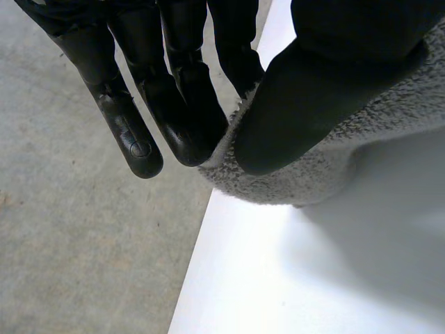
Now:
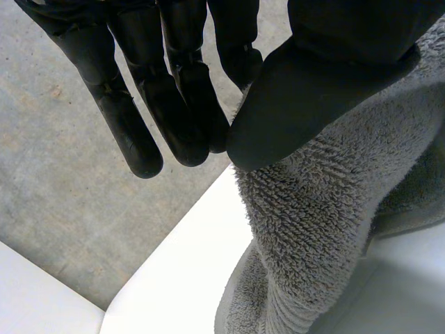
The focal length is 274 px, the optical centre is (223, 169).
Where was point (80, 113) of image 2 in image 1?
[37, 209]
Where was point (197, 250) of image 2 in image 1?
[225, 301]
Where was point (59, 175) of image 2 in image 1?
[41, 283]
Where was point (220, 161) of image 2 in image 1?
[201, 193]
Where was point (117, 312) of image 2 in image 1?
out of view
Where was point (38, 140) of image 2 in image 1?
[1, 258]
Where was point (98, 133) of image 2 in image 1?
[66, 221]
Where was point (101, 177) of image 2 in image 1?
[88, 264]
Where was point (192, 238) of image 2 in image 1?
[213, 287]
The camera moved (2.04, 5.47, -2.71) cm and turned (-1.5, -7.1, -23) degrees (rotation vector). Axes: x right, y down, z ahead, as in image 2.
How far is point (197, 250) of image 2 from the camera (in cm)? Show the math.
Same point in image 1: (225, 301)
Lens distortion: small
Without the rotation = (225, 301) rotated by (1.5, 7.1, 23) degrees = (208, 289)
Disparity in y = 289 - 250 = 39 px
Pixels from centre = 289 - 169 = 120 px
Depth = (focal length * move down - pixels from centre * move ahead) / disparity = (274 * 5.47 - 120 * (-2.71)) / 39 = (1498.78 - (-325.2)) / 39 = 1823.98 / 39 = 46.8 cm
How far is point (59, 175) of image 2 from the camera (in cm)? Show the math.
Same point in image 1: (41, 283)
Lens distortion: small
Without the rotation = (41, 283) rotated by (1.5, 7.1, 23) degrees = (61, 200)
Disparity in y = 200 - 175 = 25 px
Pixels from centre = 200 - 169 = 31 px
Depth = (focal length * move down - pixels from centre * move ahead) / disparity = (274 * 5.47 - 31 * (-2.71)) / 25 = (1498.78 - (-84.01)) / 25 = 1582.79 / 25 = 63.3 cm
